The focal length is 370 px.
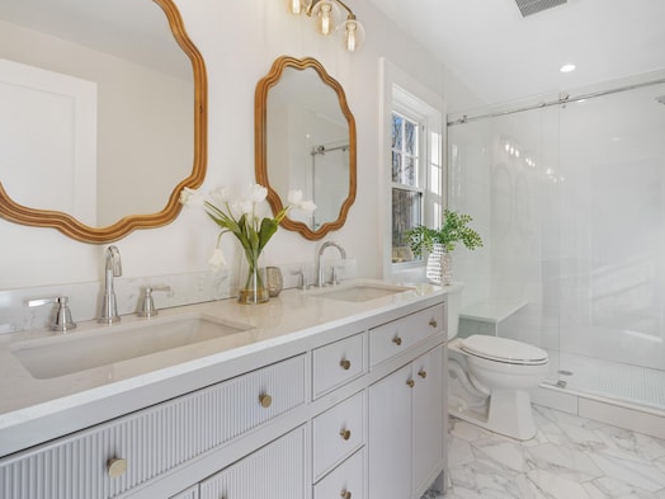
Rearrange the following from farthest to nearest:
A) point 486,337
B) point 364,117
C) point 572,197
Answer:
1. point 572,197
2. point 486,337
3. point 364,117

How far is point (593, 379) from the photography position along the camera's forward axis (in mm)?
2761

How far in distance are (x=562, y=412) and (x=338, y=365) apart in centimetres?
226

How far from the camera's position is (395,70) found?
228 centimetres

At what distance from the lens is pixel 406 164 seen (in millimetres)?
2622

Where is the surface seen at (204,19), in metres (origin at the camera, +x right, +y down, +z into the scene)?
(-0.45, -0.82, 1.30)

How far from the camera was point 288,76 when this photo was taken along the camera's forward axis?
1.62 m

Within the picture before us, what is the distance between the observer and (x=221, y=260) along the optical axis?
1164 millimetres

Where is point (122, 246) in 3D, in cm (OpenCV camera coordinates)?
(-62, -1, 110)

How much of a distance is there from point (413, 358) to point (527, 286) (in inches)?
84.2

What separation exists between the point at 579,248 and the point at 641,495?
6.11ft

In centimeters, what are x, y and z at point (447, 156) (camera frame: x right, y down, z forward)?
(94, -76, 299)

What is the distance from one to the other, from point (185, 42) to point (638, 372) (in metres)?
3.71

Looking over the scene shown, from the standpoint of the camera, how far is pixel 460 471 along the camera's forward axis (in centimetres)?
187

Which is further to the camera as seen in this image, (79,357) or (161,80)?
(161,80)

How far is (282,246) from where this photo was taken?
1.61m

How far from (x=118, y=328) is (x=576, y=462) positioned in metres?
2.26

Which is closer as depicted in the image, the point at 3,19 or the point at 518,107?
the point at 3,19

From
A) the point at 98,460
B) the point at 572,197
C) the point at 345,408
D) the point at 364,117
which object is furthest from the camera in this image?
the point at 572,197

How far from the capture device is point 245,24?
1.43 meters

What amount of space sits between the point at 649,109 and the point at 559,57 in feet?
2.63

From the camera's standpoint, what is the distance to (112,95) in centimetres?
109

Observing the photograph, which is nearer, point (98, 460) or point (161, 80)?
point (98, 460)
